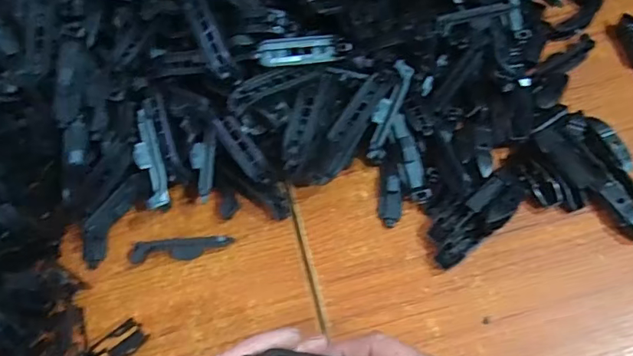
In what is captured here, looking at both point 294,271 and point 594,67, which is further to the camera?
point 594,67

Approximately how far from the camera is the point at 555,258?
0.361m

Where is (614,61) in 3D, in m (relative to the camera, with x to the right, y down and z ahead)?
(0.261, -0.102, 0.437)

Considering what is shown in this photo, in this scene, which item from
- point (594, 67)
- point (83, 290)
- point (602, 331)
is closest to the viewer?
point (602, 331)

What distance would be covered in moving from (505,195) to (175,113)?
0.821 feet

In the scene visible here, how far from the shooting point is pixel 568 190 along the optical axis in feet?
1.213

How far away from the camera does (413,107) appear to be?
391 millimetres

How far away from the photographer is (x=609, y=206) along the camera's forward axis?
0.367 metres

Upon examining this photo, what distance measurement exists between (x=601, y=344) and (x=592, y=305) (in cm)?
2.6

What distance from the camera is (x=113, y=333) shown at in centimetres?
35.2

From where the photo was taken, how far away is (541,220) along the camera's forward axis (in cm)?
37.8

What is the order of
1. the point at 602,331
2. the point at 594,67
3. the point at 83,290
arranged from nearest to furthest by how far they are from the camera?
the point at 602,331, the point at 83,290, the point at 594,67

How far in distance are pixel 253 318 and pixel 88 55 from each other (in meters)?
0.228

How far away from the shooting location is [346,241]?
1.232ft

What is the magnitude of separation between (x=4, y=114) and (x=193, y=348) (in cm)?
23.1

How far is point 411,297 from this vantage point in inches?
13.92

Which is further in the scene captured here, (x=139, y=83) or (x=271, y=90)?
(x=139, y=83)

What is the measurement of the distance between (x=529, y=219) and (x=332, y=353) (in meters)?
0.197

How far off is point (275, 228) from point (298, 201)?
0.028 meters

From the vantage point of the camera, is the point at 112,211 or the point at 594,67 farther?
the point at 594,67

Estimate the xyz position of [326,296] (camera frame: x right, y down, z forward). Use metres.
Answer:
(0.007, 0.085, 0.357)

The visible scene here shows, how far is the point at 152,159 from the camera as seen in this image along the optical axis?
14.61 inches

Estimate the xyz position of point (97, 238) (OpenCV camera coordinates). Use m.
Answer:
(-0.166, 0.046, 0.378)
